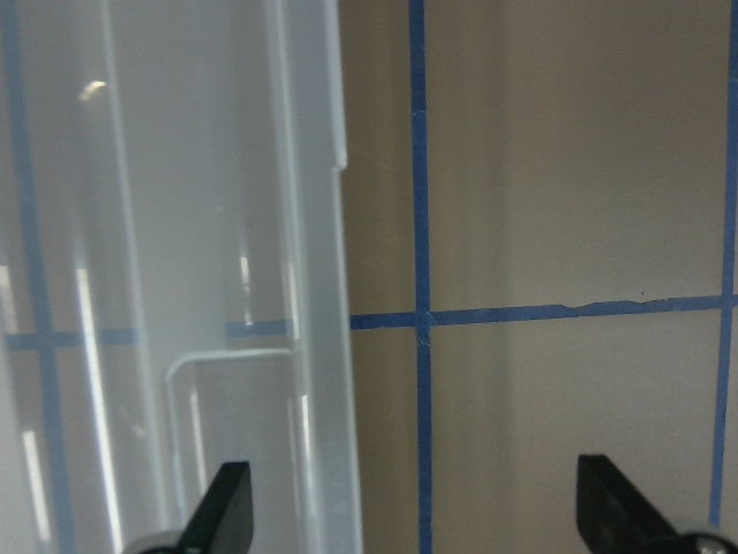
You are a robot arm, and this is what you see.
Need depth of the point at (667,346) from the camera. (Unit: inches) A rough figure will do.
15 inches
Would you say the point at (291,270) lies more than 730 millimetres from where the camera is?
nope
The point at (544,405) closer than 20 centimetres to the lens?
nope
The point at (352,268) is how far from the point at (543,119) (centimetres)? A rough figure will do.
16 centimetres
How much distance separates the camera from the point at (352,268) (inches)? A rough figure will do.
14 inches
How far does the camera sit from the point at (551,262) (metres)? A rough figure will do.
0.37 metres
